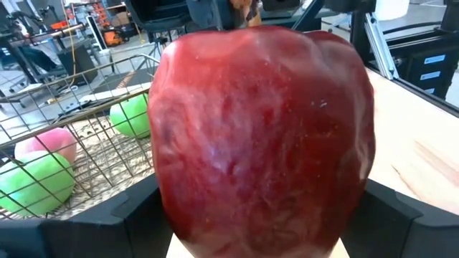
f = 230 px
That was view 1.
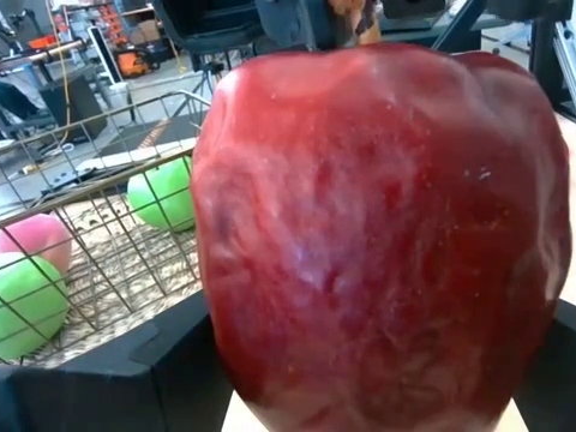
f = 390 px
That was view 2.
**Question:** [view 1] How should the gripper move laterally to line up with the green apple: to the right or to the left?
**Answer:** left

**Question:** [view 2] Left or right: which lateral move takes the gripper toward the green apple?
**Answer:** left

